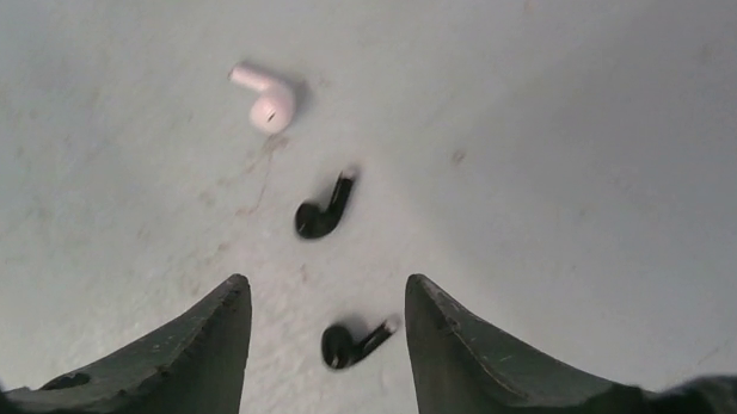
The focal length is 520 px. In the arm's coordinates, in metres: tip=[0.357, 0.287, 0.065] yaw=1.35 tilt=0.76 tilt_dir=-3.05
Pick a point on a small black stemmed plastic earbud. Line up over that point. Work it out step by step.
Small black stemmed plastic earbud: at (343, 352)
Going straight down, the gripper lands at: (367, 244)
Offset right in the picture ≈ -0.008 m
Offset up in the picture ≈ -0.043 m
Picture right, in the arm's axes = (cos(yaw), sin(yaw)) = (cos(1.35), sin(1.35)) = (0.219, 0.976)
Picture up, in the arm's axes = (-sin(yaw), cos(yaw)) = (-0.976, 0.219)
Move = offset right × picture right + offset up × picture up = -0.008 × (0.219, 0.976) + (-0.043) × (-0.976, 0.219) = (0.040, -0.017) m
New position = tip + move = (0.357, 0.287) + (0.040, -0.017) = (0.397, 0.270) m
Distance to move = √(0.040² + (-0.017)²) = 0.043 m
Lined up to begin with (within 0.02 m)? 0.043 ≥ 0.02, so no
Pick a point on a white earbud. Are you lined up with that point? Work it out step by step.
White earbud: at (272, 111)
Going straight down, the gripper lands at: (367, 244)
Offset right in the picture ≈ -0.032 m
Offset up in the picture ≈ 0.051 m
Picture right, in the arm's axes = (cos(yaw), sin(yaw)) = (cos(1.35), sin(1.35)) = (0.219, 0.976)
Picture up, in the arm's axes = (-sin(yaw), cos(yaw)) = (-0.976, 0.219)
Move = offset right × picture right + offset up × picture up = -0.032 × (0.219, 0.976) + 0.051 × (-0.976, 0.219) = (-0.057, -0.020) m
New position = tip + move = (0.357, 0.287) + (-0.057, -0.020) = (0.300, 0.267) m
Distance to move = √((-0.057)² + (-0.020)²) = 0.060 m
Lined up (within 0.02 m)? 0.060 ≥ 0.02, so no
